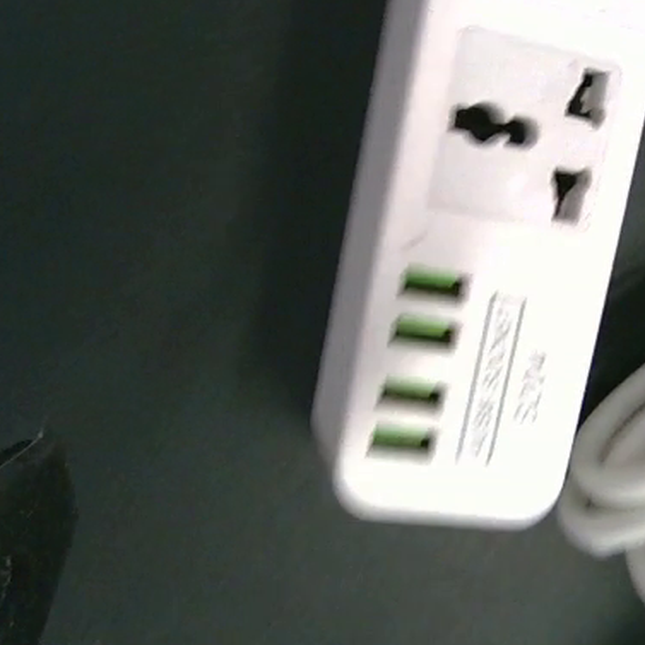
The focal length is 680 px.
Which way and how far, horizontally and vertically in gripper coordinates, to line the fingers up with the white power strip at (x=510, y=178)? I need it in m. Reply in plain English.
To center the white power strip at (x=510, y=178) on the tool axis, the gripper moves 0.025 m to the right and 0.028 m up.
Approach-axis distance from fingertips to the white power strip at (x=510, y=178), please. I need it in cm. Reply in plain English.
Only counting the approach direction, the white power strip at (x=510, y=178) is forward of the fingertip plane by 4.7 cm.
